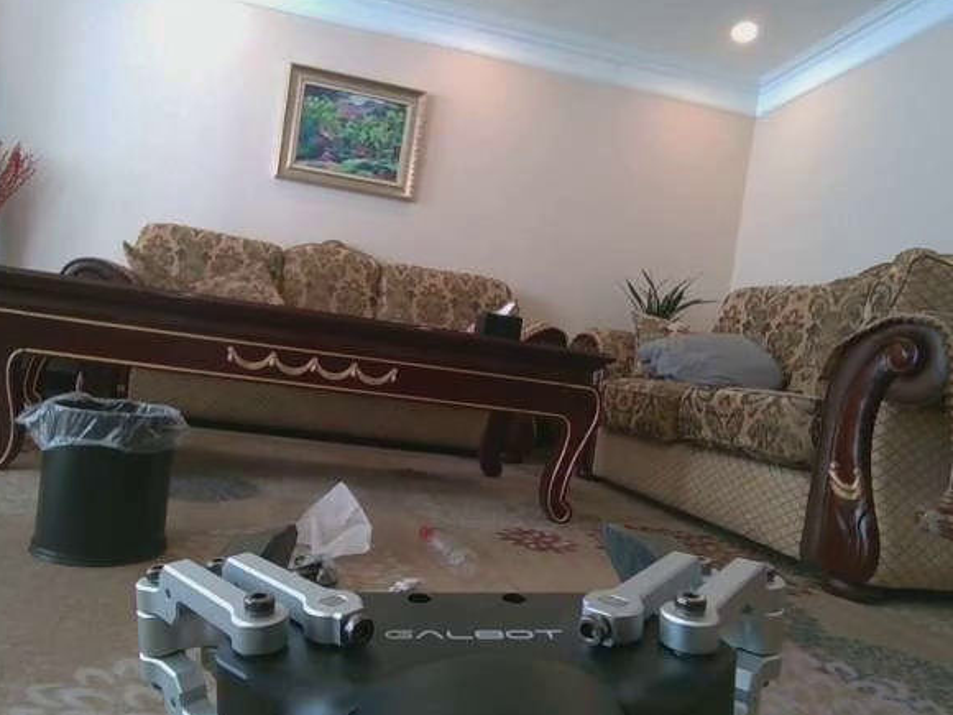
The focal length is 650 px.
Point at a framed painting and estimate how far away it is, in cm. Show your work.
Location: (352, 137)
Opposite edges: (284, 120), (421, 144)
Size in the image = sqrt((421 - 284)**2 + (144 - 120)**2) = 139 px
Real size ~ 80.5 cm
Distance = focal length * real size / size in the image = 650 * 80.5 / 139 = 376.4 cm
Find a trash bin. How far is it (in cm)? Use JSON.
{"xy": [107, 449], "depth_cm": 106.4}
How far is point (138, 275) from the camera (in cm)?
280.8
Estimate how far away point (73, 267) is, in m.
2.605
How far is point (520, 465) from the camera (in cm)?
300.1
